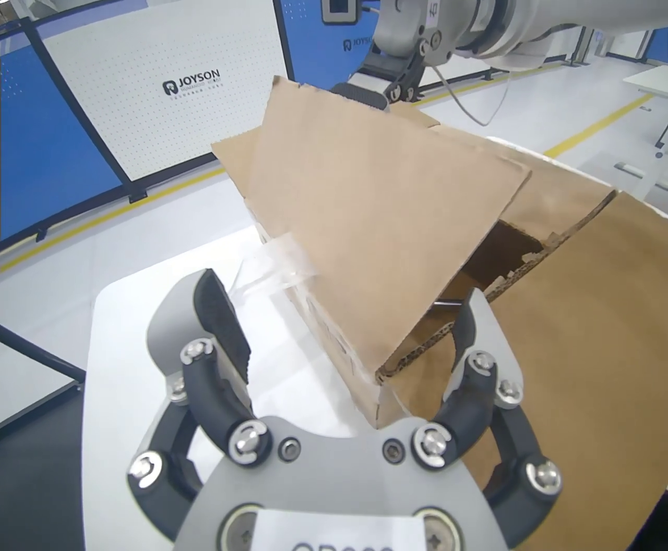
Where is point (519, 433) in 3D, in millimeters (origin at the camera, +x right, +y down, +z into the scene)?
(54, 47, 71)

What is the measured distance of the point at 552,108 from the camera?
7.354ft

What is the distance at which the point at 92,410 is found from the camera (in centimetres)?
29.1

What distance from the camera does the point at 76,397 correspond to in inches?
19.84

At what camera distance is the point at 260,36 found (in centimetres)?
169.0

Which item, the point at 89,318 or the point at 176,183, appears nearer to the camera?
the point at 89,318

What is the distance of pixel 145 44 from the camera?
1.399 m

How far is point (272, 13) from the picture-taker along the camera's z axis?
5.371 feet

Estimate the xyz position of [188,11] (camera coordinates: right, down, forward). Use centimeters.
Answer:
(-94.8, -165.5, 140.9)

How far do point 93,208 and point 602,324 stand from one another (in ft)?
8.656

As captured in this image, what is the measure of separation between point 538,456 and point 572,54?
5.852 meters

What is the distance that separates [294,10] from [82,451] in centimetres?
257.0

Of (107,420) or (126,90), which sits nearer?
(107,420)

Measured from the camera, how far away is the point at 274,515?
48 mm

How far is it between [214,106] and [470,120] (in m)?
2.146

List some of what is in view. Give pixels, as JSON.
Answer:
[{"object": "cardboard box", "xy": [339, 355]}]

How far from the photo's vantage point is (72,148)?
58.63 inches

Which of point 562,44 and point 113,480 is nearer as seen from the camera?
point 113,480
